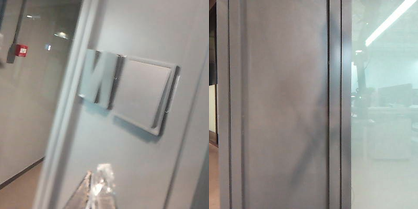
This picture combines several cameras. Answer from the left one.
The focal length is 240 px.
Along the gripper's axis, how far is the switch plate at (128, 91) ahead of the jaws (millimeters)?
~203 mm
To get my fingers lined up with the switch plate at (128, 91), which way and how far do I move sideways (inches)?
right by 0.7 in
